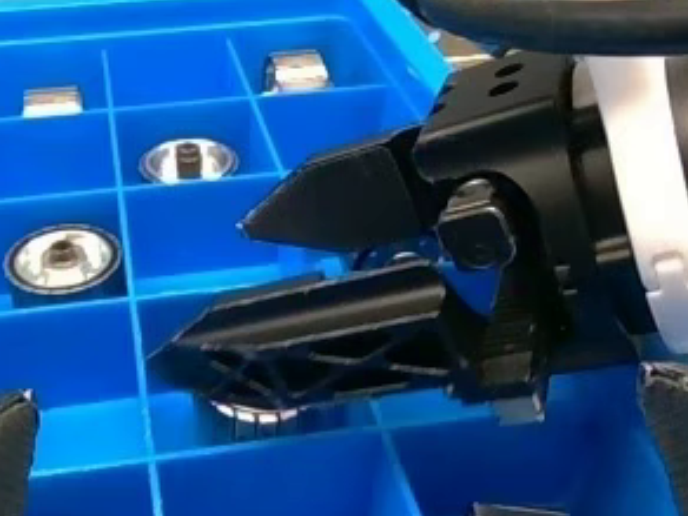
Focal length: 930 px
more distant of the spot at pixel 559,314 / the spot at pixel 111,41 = spot at pixel 111,41
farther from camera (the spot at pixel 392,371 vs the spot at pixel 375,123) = spot at pixel 375,123
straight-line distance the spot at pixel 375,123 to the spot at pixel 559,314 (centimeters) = 18
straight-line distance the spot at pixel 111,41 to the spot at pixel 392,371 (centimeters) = 22
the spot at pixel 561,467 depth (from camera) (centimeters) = 24
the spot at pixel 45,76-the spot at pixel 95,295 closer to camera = spot at pixel 95,295
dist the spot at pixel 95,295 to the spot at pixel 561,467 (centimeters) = 13
